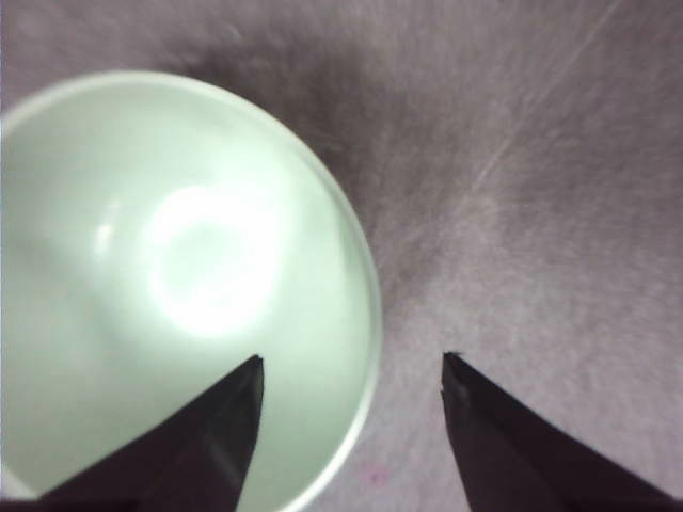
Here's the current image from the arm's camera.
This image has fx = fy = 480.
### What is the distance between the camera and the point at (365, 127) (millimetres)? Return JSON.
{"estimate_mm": 177}

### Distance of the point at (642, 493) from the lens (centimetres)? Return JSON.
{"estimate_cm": 6.7}

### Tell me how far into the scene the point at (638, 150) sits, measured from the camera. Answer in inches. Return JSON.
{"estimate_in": 6.6}

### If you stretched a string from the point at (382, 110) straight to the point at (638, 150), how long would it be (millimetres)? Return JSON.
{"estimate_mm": 89}

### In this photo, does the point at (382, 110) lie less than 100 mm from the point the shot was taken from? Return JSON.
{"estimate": false}

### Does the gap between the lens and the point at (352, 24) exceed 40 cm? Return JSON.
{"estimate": false}

